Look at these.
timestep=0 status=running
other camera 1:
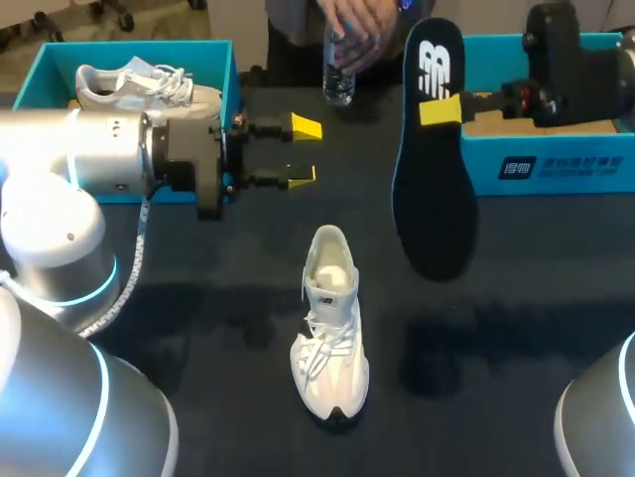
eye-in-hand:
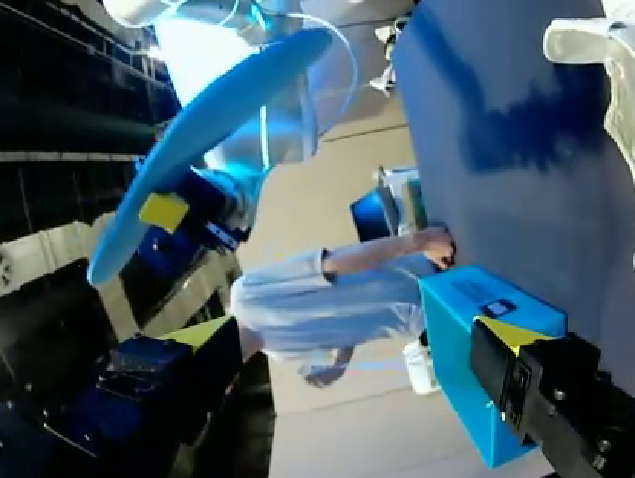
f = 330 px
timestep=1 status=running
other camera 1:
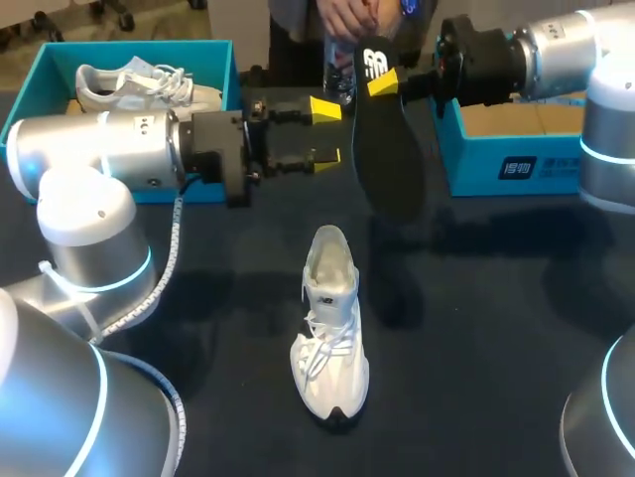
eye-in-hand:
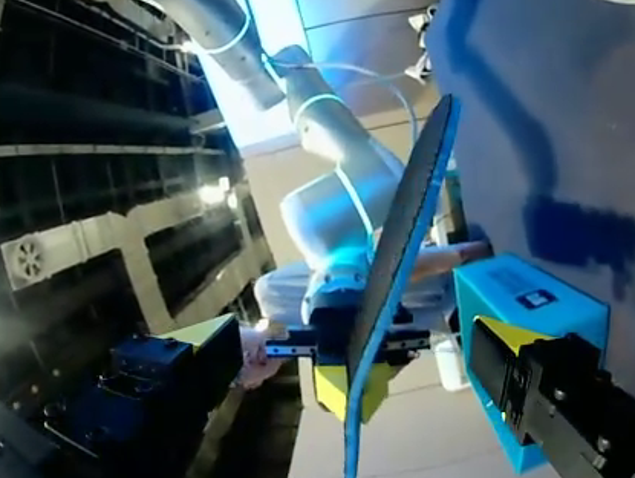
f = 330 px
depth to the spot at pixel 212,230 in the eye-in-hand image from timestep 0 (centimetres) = 30.4
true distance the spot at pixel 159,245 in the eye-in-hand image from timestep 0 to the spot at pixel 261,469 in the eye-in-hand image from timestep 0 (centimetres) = 509.4
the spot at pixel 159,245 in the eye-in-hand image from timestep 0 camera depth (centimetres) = 31.6
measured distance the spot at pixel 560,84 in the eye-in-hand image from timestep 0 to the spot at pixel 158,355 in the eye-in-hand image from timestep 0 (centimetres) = 44.2
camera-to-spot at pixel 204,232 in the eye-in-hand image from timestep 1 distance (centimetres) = 511.7
